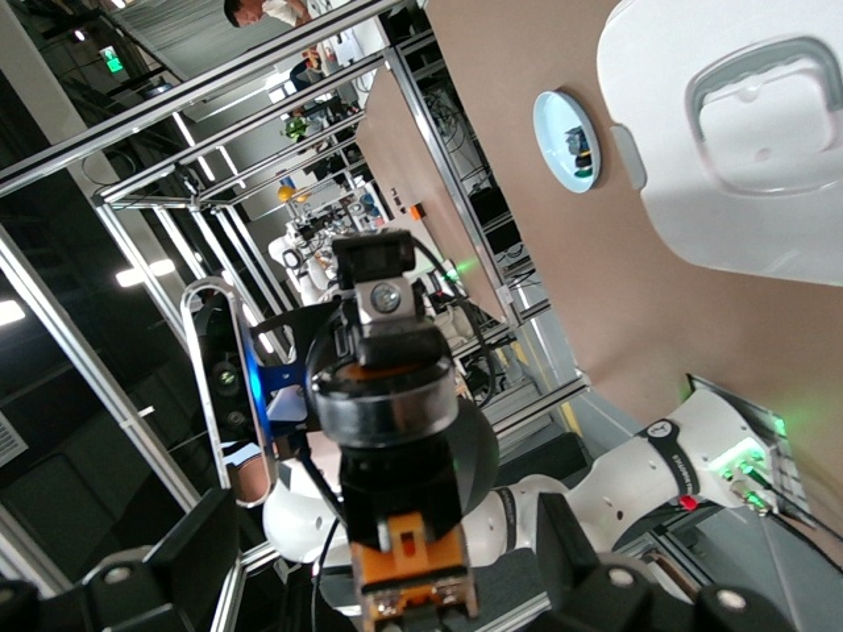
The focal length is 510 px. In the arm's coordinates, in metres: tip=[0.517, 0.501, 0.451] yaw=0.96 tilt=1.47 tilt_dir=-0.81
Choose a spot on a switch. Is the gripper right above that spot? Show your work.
Switch: at (401, 561)
Going straight down, the gripper lands: right of the image
Offset right in the image ≈ 0.013 m (measured parallel to the ground, though from here the point appears left of the landing spot)
Offset up in the image ≈ 0.016 m
Image right, in the arm's axes = (cos(yaw), sin(yaw)) = (cos(0.96), sin(0.96)) = (0.574, 0.819)
Image up, in the arm's axes = (-sin(yaw), cos(yaw)) = (-0.819, 0.574)
Move = offset right × image right + offset up × image up = 0.013 × (0.574, 0.819) + 0.016 × (-0.819, 0.574) = (-0.006, 0.020) m
New position = tip + move = (0.517, 0.501) + (-0.006, 0.020) = (0.511, 0.521) m
Distance to move = √((-0.006)² + 0.020²) = 0.021 m
Lined up (within 0.02 m)? 0.021 ≥ 0.02, so no
